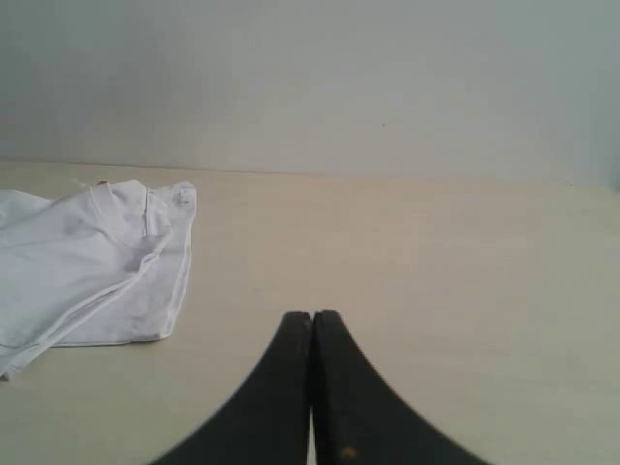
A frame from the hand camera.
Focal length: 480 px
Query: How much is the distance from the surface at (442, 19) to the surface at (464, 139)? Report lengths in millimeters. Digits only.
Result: 163
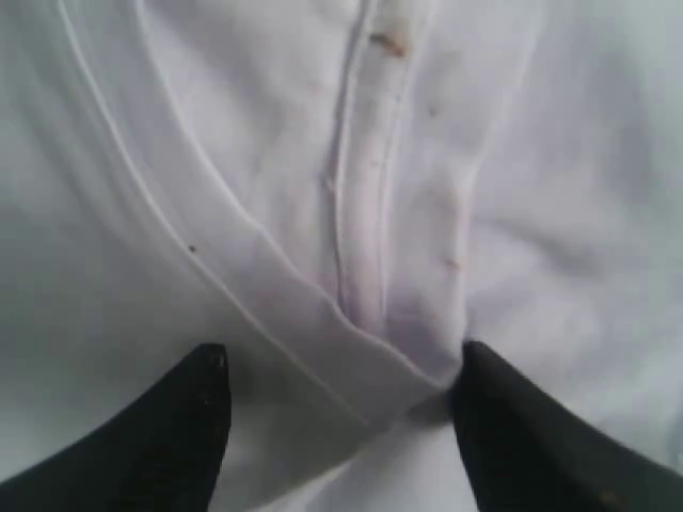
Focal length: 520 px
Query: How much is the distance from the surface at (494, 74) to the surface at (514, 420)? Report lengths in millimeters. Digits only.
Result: 68
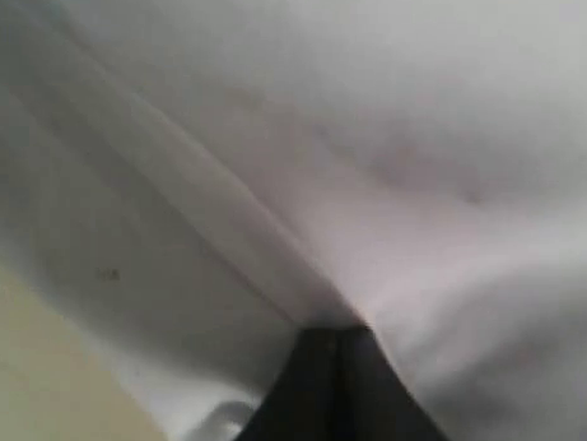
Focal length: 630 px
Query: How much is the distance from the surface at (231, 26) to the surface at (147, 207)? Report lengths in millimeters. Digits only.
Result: 37
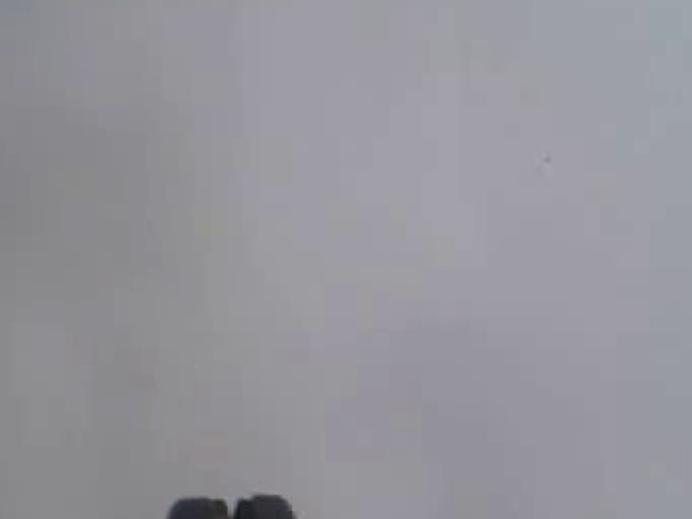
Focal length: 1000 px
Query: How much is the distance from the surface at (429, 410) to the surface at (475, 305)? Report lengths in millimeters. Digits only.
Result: 92
